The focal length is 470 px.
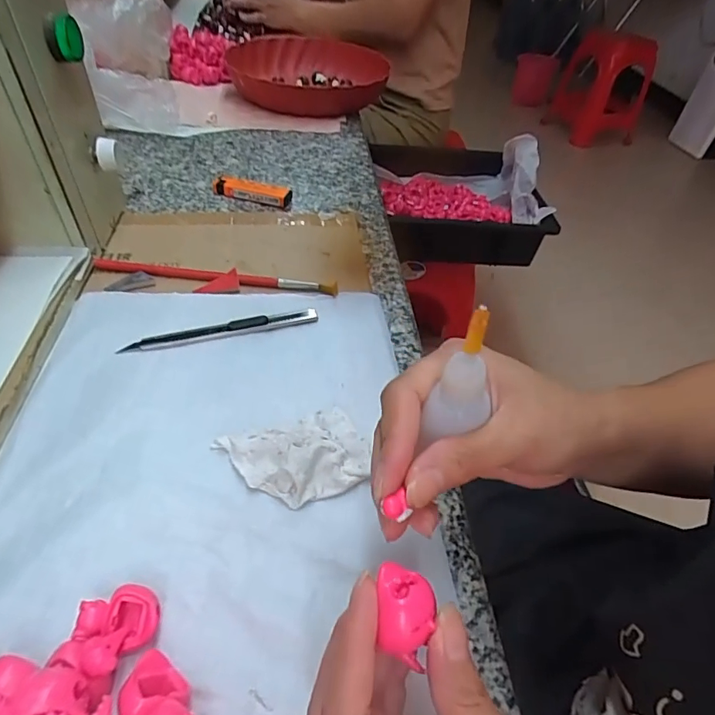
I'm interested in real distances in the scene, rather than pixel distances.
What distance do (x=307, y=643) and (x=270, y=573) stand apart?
35mm

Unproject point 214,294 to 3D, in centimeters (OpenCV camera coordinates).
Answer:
(-11.1, -4.9, 36.5)

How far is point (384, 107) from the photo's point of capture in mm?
1005

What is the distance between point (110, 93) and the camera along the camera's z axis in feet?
1.831

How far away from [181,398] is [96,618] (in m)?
0.133

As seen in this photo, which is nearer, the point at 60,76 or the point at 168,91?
the point at 60,76

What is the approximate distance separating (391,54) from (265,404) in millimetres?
910

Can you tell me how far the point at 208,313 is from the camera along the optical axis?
1.146 ft

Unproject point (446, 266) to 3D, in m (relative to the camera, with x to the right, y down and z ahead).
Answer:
(0.167, -0.172, 0.883)

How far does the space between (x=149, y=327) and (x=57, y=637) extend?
0.194m

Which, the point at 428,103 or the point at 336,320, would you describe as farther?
the point at 428,103

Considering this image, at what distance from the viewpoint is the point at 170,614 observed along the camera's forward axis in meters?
0.212

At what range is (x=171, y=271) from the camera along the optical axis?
38.0cm

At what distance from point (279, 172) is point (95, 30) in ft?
0.960

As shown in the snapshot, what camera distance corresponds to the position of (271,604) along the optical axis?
21.7 centimetres

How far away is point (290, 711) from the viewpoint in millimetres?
190

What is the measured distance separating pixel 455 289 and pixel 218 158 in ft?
1.866

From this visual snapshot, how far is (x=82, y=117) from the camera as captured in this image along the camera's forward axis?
0.369 m

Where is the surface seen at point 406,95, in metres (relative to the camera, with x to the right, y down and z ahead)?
(0.104, -0.557, 1.000)

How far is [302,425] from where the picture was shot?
0.284m

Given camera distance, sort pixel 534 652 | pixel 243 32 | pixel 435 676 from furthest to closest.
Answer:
pixel 243 32 > pixel 534 652 > pixel 435 676

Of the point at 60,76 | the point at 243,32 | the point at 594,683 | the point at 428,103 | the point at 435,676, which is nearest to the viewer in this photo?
the point at 435,676

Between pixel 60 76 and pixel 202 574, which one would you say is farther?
pixel 60 76
